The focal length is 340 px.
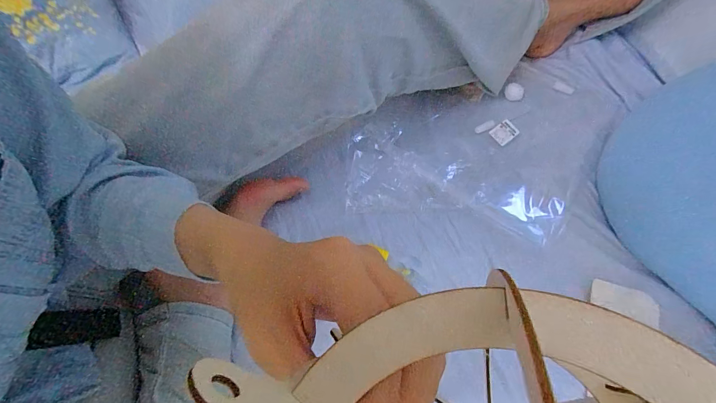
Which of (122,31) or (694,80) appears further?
(122,31)

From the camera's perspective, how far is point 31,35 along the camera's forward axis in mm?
584

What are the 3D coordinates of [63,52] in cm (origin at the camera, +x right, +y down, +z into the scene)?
(-50.6, -25.5, 58.6)

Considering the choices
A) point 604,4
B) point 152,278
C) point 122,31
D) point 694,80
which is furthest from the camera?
point 122,31

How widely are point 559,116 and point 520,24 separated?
15.6 centimetres

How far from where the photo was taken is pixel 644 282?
1.494 ft

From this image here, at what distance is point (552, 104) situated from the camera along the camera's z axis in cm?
55.6

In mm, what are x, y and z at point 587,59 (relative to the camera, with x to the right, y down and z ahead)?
(397, -245, 590)

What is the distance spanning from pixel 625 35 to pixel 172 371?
815 mm

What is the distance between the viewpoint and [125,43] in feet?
2.038

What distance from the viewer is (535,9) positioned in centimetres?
51.5

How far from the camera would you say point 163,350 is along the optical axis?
1.253 ft

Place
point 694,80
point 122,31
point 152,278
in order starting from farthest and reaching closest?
1. point 122,31
2. point 694,80
3. point 152,278

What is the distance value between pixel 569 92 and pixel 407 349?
61.7 centimetres

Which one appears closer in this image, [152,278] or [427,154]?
[152,278]

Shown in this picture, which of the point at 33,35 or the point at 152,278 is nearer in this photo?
the point at 152,278

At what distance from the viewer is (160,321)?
395 millimetres

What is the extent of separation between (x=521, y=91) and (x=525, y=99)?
0.045ft

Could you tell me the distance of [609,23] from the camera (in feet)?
1.878

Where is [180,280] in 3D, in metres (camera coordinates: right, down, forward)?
(-0.215, 0.096, 0.413)

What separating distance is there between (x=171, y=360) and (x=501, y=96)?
23.28 inches

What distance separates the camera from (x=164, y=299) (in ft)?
1.334

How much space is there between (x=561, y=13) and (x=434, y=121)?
0.299 metres
